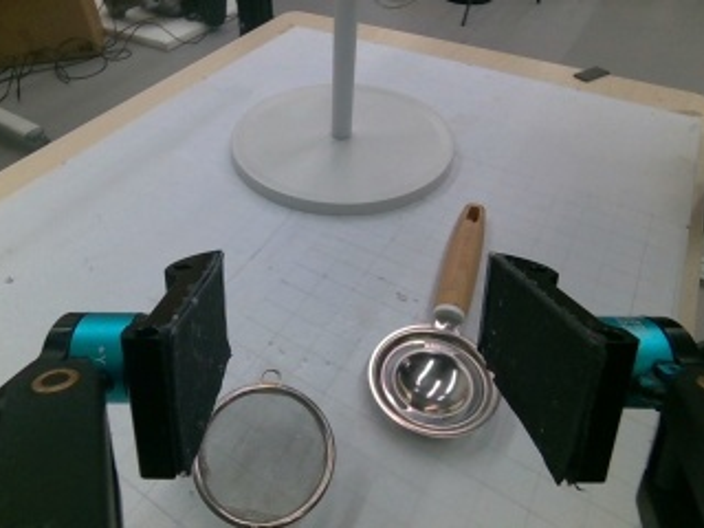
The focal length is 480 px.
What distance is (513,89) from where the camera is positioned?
554 millimetres

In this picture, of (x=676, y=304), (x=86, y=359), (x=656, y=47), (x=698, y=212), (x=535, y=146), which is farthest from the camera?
(x=656, y=47)

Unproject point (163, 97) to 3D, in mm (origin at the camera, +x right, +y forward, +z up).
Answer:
(-212, 519, 187)

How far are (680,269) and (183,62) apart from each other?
2024 mm

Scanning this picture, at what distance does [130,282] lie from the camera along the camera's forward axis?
33.0cm

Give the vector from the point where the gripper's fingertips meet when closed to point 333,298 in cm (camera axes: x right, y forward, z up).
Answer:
(-1.3, 21.7, -1.6)

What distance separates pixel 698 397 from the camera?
0.218 feet

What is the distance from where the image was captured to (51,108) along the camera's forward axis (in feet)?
5.446

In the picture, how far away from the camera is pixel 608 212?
16.12 inches

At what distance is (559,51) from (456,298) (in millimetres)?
2175

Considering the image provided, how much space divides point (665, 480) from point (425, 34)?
2.398 metres

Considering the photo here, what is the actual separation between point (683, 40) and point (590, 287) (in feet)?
8.088

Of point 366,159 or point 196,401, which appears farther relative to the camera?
point 366,159

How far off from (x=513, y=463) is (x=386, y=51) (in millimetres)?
517

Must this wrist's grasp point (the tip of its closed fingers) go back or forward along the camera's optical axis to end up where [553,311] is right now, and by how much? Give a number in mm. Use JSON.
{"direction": "back", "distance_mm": 29}

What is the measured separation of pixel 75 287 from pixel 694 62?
8.121 feet

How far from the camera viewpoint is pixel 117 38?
2.045 meters

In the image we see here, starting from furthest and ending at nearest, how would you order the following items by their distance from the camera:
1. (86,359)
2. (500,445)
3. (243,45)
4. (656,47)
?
(656,47)
(243,45)
(500,445)
(86,359)

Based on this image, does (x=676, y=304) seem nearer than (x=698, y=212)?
Yes

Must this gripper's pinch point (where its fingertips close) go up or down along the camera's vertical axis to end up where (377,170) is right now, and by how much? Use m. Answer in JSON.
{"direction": "up", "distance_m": 0.088}

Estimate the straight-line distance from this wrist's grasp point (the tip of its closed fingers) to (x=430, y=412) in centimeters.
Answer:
17.3

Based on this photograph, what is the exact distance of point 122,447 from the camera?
24.9 cm

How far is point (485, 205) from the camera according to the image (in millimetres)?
408

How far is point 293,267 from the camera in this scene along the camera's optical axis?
1.142 feet

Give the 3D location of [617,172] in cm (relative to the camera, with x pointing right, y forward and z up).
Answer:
(23.6, 44.9, 8.2)

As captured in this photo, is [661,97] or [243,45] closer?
[661,97]

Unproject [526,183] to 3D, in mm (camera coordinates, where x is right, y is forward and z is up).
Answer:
(151, 431, 70)
